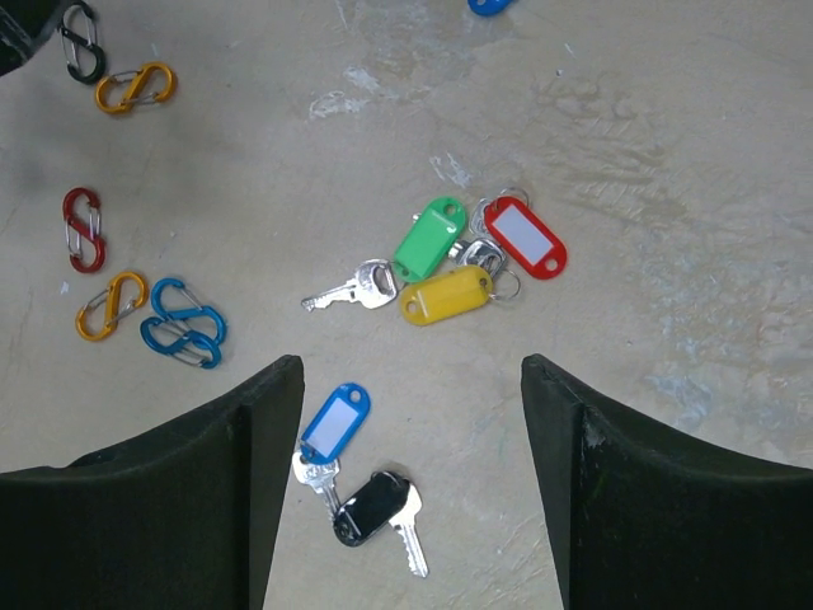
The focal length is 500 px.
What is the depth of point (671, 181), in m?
0.242
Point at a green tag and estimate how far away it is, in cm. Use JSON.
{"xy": [424, 247], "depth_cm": 25.6}
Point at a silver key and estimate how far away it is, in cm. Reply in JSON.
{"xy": [311, 475], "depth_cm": 26.9}
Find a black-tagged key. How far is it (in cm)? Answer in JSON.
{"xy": [379, 501], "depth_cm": 25.6}
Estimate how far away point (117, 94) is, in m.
0.294
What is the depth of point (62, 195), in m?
0.300
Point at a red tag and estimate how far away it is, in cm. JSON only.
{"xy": [512, 223], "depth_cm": 25.0}
